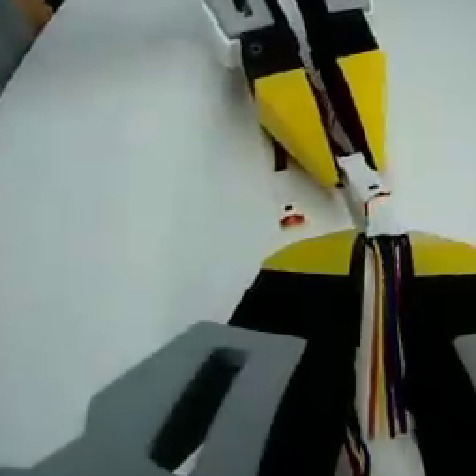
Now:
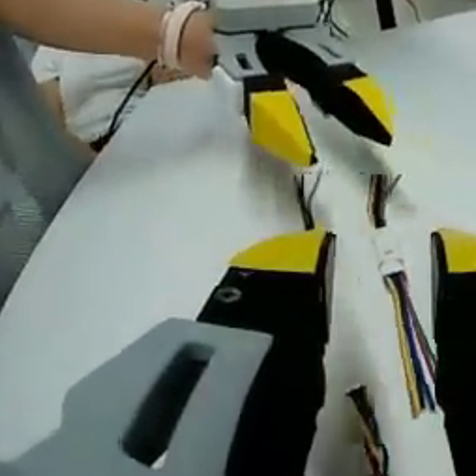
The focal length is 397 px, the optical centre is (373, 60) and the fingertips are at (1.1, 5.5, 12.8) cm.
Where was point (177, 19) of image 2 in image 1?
out of view
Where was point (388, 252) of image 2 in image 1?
[367, 206]
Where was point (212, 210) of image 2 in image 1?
[181, 129]
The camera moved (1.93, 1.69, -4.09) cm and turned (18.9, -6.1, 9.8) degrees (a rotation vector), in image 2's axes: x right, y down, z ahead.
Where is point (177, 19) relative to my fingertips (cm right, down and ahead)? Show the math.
Match in image 1: out of view, so can't triangulate
Estimated depth: about 29.9 cm
Right of the camera: about -16.3 cm
Down from the camera: about -3.4 cm
From the fingertips = (right, down, depth) - fingertips = (-16.3, -3.4, 29.9) - (1.1, 5.5, 12.8) = (-17.4, -8.9, 17.1) cm
Between the fingers? no
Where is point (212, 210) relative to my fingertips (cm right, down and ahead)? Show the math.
Match in image 1: (181, 129)
Lens distortion: too large to triangulate
Estimated depth: about 23.1 cm
Right of the camera: about -10.6 cm
Down from the camera: about 9.8 cm
From the fingertips = (right, down, depth) - fingertips = (-10.6, 9.8, 23.1) - (1.1, 5.5, 12.8) = (-11.7, 4.3, 10.3) cm
Between the fingers? no
